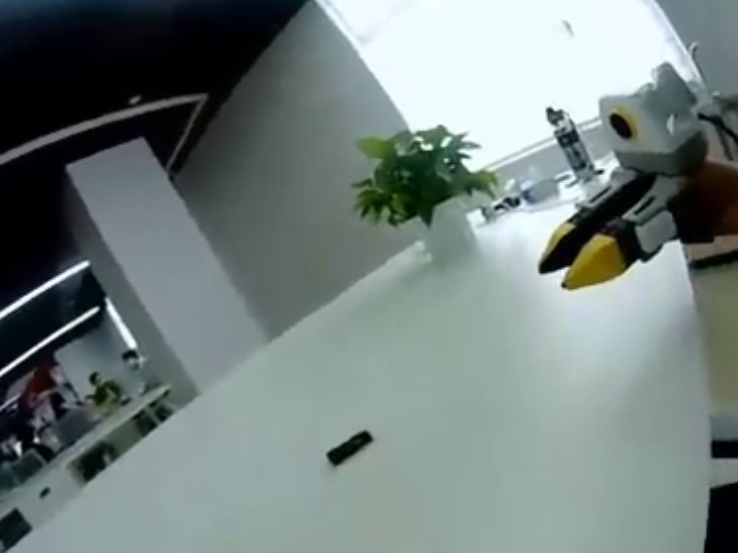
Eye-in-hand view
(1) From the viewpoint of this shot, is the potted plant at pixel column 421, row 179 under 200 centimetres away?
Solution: Yes
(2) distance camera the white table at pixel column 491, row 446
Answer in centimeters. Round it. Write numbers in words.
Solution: Twenty-five centimetres
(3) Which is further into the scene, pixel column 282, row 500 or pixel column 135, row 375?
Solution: Pixel column 135, row 375
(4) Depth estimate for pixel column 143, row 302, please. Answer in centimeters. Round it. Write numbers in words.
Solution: Two hundred seventy-six centimetres
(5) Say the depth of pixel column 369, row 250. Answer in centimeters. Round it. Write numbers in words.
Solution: Three hundred eleven centimetres
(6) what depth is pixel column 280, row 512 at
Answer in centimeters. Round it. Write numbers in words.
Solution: Twenty-nine centimetres
